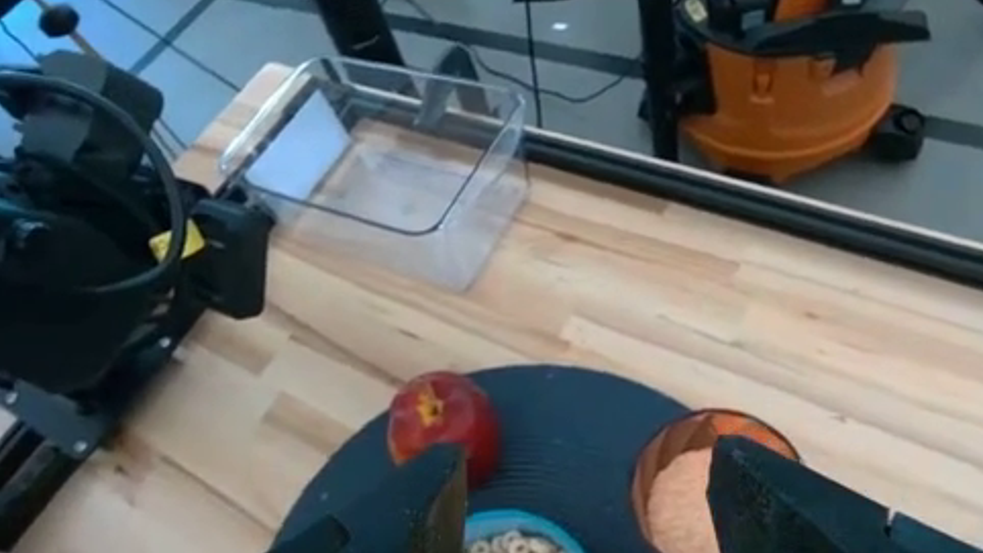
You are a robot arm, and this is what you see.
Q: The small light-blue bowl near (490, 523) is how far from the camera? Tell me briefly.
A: It's about 41.0 centimetres away.
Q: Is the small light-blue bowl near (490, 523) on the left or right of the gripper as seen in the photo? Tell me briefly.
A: left
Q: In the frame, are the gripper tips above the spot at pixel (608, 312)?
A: No.
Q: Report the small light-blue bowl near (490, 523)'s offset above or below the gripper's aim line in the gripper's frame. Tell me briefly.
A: That's 19.3 centimetres down, gripper frame.
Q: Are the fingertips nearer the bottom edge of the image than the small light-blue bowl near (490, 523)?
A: No.
